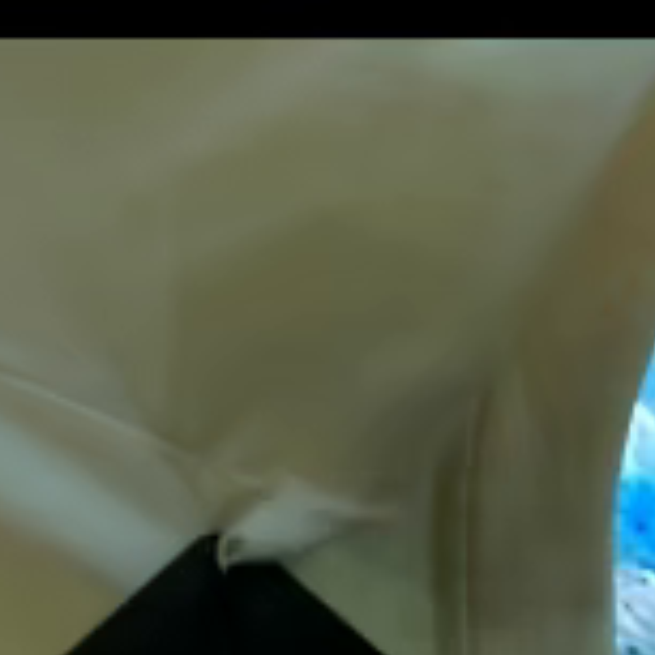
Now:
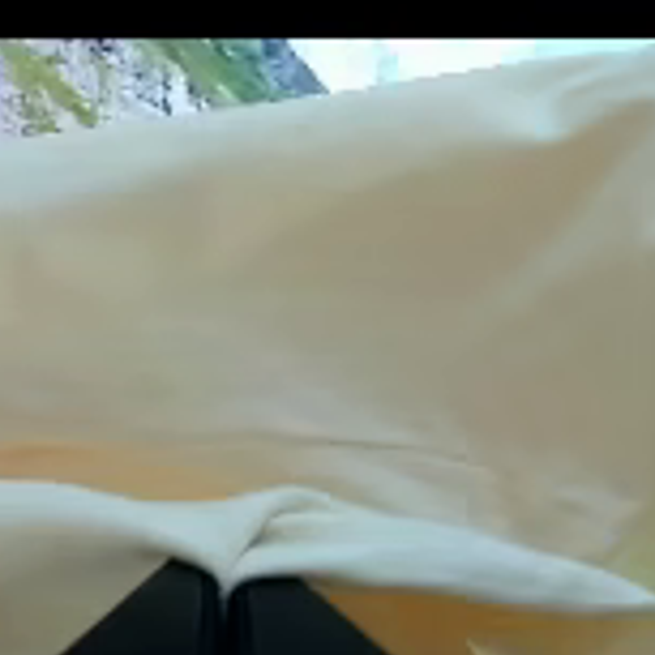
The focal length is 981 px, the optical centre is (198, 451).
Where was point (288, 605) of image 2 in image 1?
on the gripper
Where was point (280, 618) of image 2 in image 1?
on the gripper
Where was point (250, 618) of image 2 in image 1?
on the gripper
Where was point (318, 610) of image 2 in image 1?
on the gripper
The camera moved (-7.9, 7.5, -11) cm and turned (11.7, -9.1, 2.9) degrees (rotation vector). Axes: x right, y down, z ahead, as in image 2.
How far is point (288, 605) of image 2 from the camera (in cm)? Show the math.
In image 1: it moves with the camera, so can't triangulate
Depth ≈ 13.4 cm
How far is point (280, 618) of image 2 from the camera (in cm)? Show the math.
In image 1: it moves with the camera, so can't triangulate
Depth ≈ 13.1 cm
